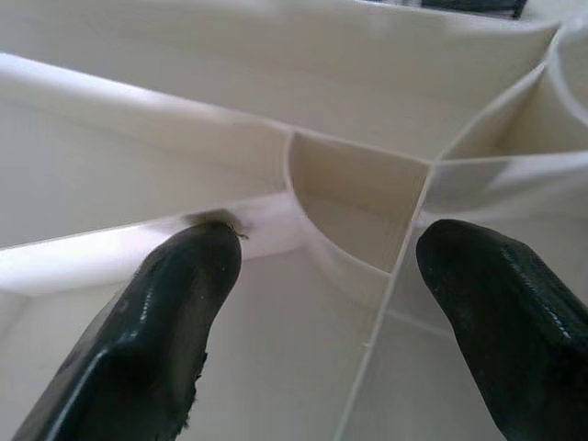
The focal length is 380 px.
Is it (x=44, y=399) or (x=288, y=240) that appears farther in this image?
(x=288, y=240)

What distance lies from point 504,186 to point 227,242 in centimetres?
7.6

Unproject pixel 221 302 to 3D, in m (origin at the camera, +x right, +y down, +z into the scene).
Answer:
(-0.019, 0.020, 0.091)

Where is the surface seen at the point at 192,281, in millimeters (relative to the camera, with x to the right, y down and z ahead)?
(-20, 12, 70)

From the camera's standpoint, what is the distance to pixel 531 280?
63mm

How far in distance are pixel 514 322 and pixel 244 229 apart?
6.5cm

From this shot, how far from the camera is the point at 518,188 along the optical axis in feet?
0.338

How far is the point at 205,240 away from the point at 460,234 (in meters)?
0.057

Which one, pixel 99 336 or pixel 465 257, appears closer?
pixel 99 336

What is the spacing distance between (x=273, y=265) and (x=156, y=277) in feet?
0.161

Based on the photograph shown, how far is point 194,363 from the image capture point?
72 mm

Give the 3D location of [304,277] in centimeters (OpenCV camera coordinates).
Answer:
(0.2, 1.7, 10.9)

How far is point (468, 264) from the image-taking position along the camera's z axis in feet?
0.257

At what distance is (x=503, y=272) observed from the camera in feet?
0.220

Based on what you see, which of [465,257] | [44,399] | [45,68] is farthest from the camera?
[45,68]

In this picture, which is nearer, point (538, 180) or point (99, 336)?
point (99, 336)

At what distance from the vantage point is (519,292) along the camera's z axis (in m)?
0.064

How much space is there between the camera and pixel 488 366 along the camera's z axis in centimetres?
7.0

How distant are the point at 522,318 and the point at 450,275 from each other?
0.023 meters

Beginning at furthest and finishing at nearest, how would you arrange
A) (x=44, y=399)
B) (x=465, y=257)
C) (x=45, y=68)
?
(x=45, y=68), (x=465, y=257), (x=44, y=399)

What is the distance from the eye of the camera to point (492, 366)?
0.069 meters

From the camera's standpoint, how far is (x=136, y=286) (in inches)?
2.54
